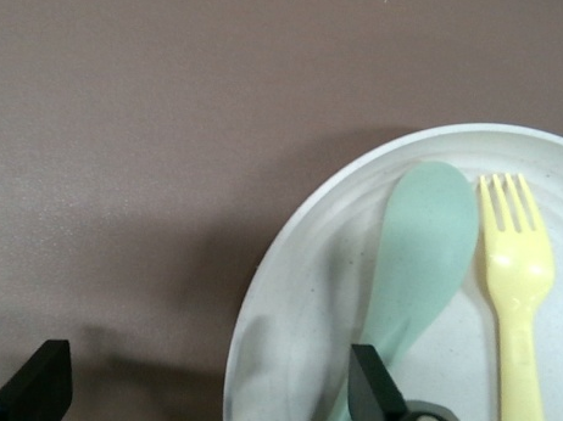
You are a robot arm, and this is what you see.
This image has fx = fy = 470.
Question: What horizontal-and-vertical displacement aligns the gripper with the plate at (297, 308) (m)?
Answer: 0.033 meters to the right; 0.016 meters up

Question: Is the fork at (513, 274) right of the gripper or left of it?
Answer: right

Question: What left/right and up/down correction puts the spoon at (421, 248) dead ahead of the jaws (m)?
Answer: 0.077 meters to the right; 0.040 meters up

